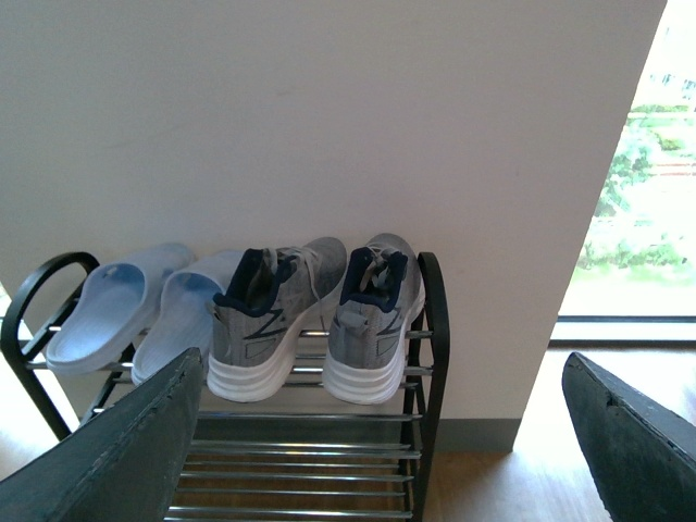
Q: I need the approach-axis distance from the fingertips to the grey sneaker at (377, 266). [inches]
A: roughly 13.4 inches
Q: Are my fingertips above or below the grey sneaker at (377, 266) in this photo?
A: below
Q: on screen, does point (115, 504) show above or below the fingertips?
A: below
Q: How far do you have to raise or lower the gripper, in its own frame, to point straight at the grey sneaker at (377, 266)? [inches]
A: down: 6.7 inches
